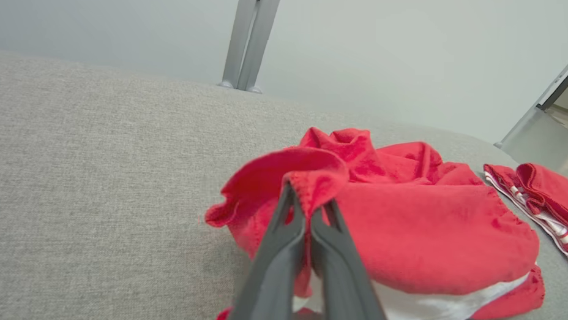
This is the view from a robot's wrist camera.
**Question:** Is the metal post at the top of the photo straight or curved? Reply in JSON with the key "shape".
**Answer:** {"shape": "straight"}

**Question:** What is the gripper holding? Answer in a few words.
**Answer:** a piece of red cloth

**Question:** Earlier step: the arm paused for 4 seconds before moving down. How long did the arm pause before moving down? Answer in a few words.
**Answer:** 4 seconds

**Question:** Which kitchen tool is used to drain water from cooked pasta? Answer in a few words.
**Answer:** a colander

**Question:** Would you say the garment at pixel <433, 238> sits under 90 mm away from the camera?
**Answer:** No

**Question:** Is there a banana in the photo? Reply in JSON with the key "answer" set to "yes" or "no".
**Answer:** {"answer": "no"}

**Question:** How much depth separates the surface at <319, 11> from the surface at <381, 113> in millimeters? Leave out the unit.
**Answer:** 212

